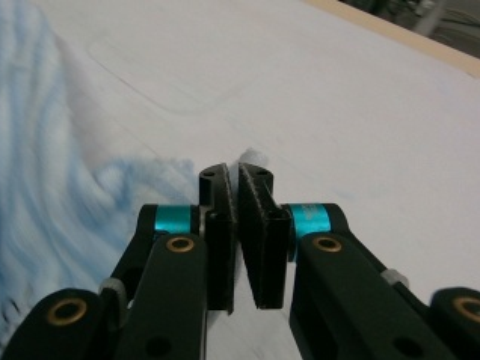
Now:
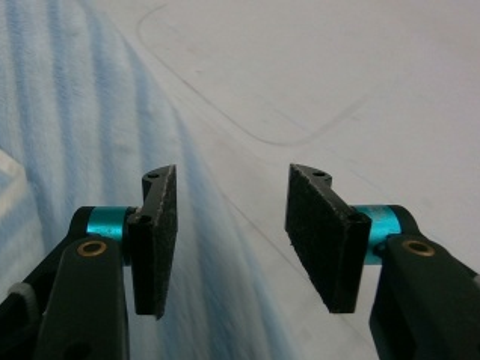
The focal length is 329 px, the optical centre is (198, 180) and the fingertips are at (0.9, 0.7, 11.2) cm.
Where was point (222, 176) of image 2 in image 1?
[143, 133]
